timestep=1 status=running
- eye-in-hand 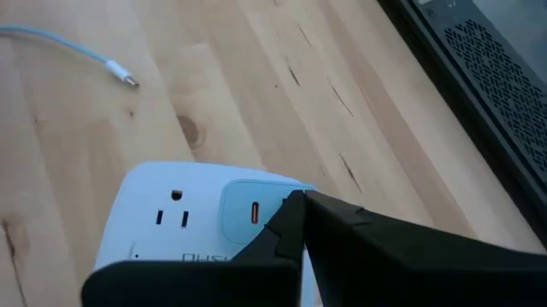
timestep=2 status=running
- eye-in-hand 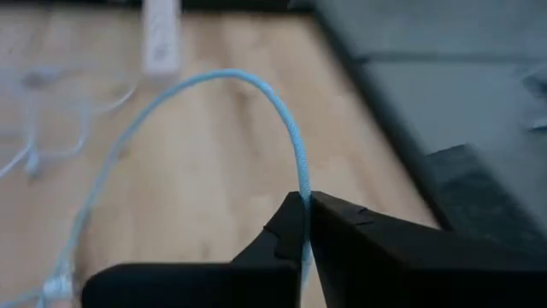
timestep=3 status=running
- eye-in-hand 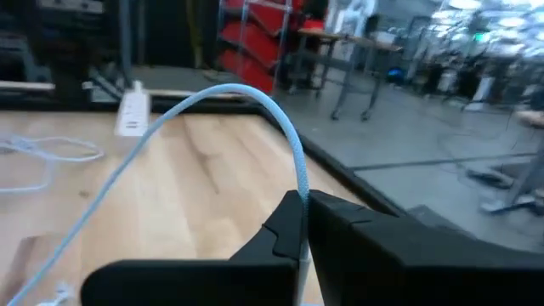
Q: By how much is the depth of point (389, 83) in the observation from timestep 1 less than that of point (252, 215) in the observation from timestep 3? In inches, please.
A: 2.9
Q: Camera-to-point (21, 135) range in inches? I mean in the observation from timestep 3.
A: 14.9
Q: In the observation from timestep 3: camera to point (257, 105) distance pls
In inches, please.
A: 25.6
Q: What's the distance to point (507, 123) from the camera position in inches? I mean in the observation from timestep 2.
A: 67.1
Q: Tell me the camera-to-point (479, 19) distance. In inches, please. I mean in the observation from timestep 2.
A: 99.8
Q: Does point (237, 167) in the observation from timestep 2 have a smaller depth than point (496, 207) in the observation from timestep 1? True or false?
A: false
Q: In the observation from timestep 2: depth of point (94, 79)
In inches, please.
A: 12.9
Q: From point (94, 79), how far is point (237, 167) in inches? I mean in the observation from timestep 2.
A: 8.1
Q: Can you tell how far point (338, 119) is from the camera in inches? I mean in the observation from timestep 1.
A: 8.4
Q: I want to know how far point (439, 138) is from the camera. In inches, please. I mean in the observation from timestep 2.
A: 58.3
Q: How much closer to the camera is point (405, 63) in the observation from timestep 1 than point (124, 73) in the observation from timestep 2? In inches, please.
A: 4.0
